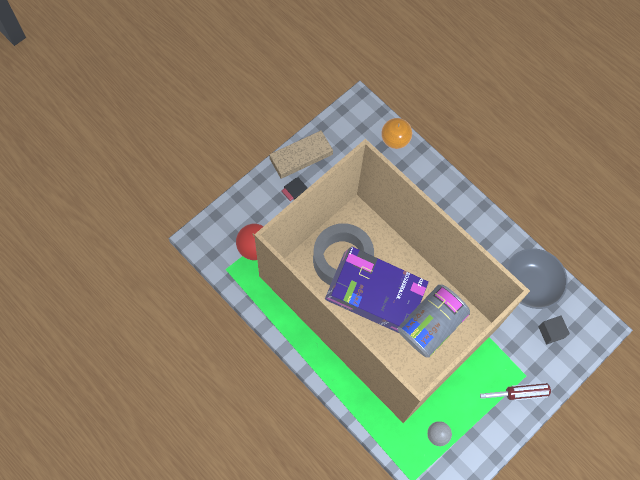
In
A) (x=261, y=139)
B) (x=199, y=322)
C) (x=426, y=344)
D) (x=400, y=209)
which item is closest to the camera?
(x=426, y=344)

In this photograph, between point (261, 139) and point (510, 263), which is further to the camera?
point (261, 139)

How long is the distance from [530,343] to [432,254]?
24.6 centimetres

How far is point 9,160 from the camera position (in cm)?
242.1

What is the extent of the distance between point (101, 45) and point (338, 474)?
4.653 ft

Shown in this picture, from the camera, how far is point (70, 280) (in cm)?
230.2

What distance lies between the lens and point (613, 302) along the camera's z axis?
2324mm

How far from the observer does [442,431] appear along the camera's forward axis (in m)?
1.493

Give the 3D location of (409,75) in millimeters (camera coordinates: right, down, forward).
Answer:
(266, -488, 2557)

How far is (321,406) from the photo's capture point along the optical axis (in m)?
2.202

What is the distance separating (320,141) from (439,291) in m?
0.426

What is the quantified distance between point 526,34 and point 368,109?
106.6 centimetres

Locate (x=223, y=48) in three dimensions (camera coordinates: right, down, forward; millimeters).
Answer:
(-288, -572, 2571)

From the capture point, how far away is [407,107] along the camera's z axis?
8.261ft

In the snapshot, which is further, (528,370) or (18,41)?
(18,41)

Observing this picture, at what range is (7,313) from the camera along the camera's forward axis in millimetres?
2265

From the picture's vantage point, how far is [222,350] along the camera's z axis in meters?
2.246
